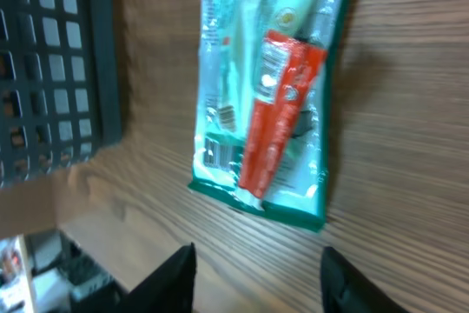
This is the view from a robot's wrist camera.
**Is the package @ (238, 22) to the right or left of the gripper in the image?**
left

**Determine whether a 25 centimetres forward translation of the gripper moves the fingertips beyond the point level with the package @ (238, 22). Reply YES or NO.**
YES

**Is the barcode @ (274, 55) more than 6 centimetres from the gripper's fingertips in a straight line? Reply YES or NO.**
YES

